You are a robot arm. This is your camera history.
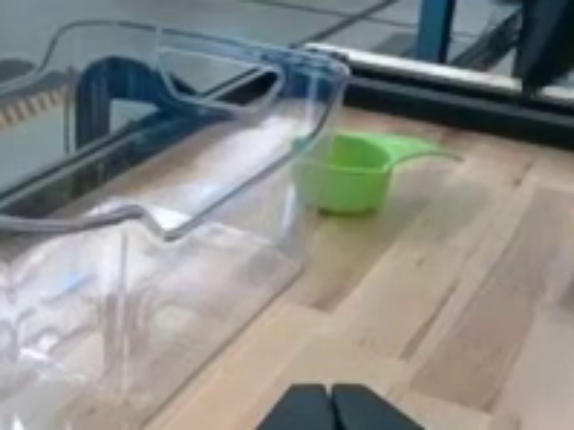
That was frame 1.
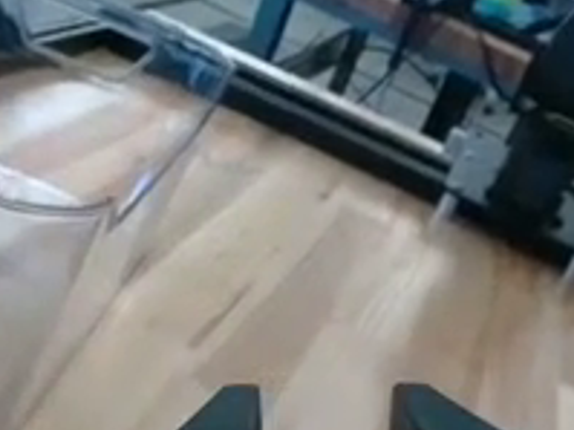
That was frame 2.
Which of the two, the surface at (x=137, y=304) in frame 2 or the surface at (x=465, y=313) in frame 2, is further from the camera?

surface at (x=465, y=313) in frame 2

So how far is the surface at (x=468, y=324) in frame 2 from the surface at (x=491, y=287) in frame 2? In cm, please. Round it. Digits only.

8

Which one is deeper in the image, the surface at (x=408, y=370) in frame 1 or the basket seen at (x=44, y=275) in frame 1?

surface at (x=408, y=370) in frame 1

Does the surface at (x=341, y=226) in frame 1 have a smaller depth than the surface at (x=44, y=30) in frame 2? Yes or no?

Yes.

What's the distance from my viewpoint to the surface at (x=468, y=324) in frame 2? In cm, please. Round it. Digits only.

57

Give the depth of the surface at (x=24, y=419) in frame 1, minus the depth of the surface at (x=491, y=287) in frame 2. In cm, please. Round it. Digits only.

-27

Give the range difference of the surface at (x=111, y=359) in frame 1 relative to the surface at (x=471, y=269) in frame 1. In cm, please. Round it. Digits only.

-15

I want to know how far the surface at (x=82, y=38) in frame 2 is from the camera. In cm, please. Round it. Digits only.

74

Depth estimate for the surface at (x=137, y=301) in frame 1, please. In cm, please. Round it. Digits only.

36

